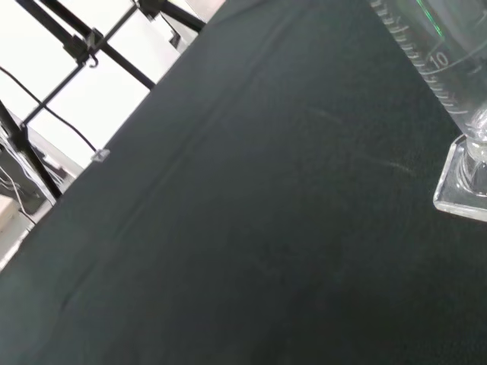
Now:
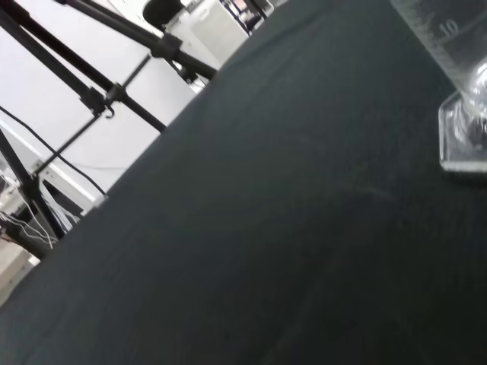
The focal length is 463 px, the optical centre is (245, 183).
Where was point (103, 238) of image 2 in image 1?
[118, 189]
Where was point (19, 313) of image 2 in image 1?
[39, 258]
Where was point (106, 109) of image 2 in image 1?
[90, 58]
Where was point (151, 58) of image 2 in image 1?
[137, 8]
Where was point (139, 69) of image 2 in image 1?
[124, 18]
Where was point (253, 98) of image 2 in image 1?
[254, 58]
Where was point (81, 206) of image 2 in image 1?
[46, 151]
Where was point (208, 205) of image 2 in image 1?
[229, 162]
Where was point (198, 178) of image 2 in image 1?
[211, 135]
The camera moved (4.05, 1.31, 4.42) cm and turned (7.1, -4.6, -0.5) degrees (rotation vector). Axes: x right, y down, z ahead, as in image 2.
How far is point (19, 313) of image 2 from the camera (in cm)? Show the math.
Match in image 1: (39, 258)
Lens distortion: small
Corrected for the turn = (39, 258) rotated by (-7.1, 4.6, 0.5) degrees = (76, 313)
Disparity in x = 76 - 19 = 57 px
Pixels from centre = 76 - 245 = -169 px
Depth = (focal length * move right - pixels from centre * move ahead) / disparity = (463 * 4.05 - (-169) * 4.42) / 57 = (1875.15 - (-746.98)) / 57 = 2622.13 / 57 = 46.0 cm
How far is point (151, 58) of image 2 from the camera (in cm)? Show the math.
Match in image 1: (137, 8)
Lens distortion: small
Corrected for the turn = (137, 8) rotated by (-7.1, 4.6, 0.5) degrees = (180, 72)
Disparity in x = 180 - 151 = 29 px
Pixels from centre = 180 - 245 = -65 px
Depth = (focal length * move right - pixels from centre * move ahead) / disparity = (463 * 4.05 - (-65) * 4.42) / 29 = (1875.15 - (-287.3)) / 29 = 2162.45 / 29 = 74.6 cm
